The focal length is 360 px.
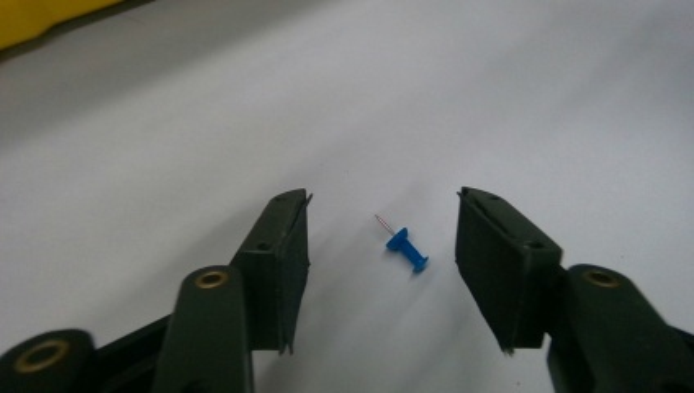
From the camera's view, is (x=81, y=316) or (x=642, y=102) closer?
(x=81, y=316)

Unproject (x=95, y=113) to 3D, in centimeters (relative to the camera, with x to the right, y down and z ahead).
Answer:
(-10.2, -3.3, 14.2)

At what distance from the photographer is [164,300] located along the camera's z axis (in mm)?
107

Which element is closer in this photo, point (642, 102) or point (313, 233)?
point (313, 233)

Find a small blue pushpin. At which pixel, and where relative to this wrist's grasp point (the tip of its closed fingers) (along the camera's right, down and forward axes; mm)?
(408, 249), offset (11, 10, 5)

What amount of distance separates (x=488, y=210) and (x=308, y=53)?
0.124 metres

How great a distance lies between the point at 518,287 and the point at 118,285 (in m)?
0.111

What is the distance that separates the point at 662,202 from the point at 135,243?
195 millimetres

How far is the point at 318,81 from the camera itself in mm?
161

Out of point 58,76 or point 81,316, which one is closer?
point 81,316

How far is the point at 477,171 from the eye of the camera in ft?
0.462

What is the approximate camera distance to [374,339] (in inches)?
4.15

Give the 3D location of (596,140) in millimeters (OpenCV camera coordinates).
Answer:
(108, -25, 153)

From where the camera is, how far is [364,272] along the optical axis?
4.57 inches

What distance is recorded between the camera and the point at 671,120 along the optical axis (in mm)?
162

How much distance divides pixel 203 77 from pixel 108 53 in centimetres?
4.7

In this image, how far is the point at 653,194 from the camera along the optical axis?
14.0cm

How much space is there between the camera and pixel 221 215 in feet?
0.404
